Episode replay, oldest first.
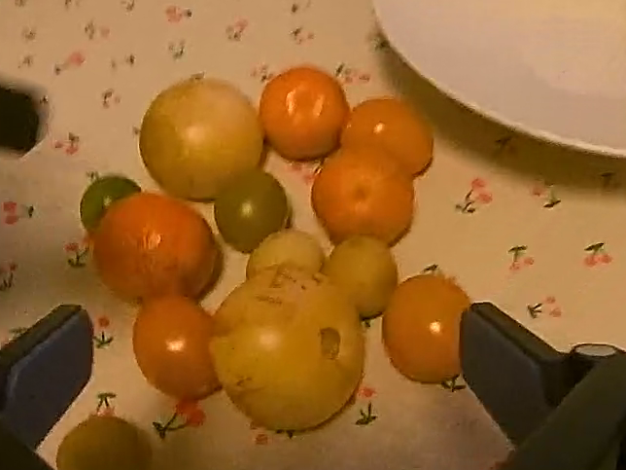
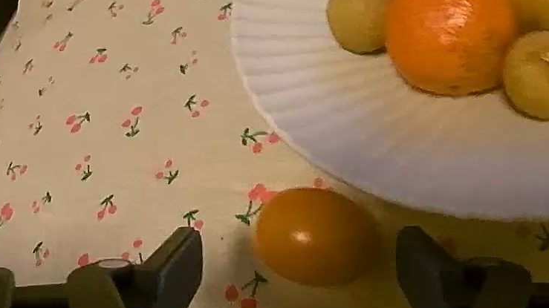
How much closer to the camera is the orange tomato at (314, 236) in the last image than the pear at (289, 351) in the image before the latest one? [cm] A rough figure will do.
5 centimetres
